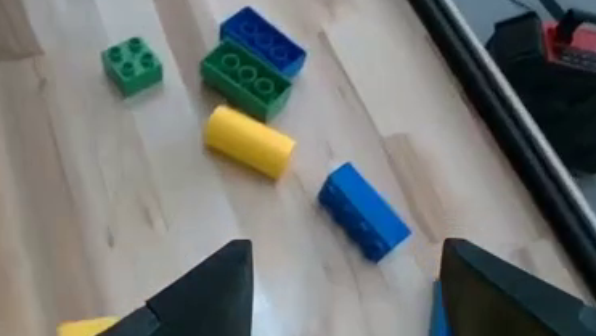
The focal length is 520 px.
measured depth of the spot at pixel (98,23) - 41 cm
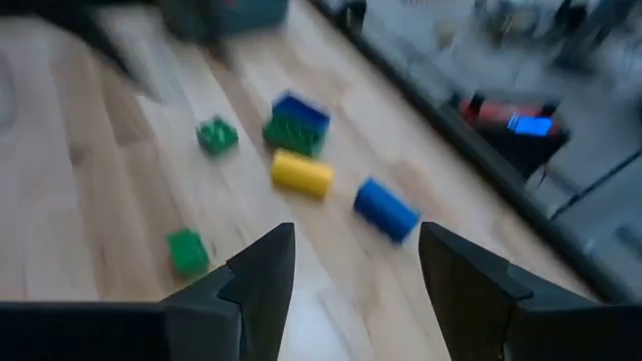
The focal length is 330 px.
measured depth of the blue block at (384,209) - 31 cm
